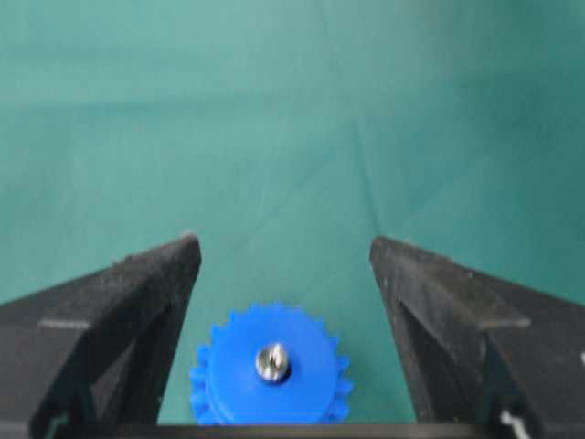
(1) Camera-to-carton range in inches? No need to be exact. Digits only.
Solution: can't see any carton
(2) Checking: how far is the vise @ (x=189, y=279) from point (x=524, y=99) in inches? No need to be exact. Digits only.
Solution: no vise in view
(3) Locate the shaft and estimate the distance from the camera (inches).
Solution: (x=271, y=361), 9 in
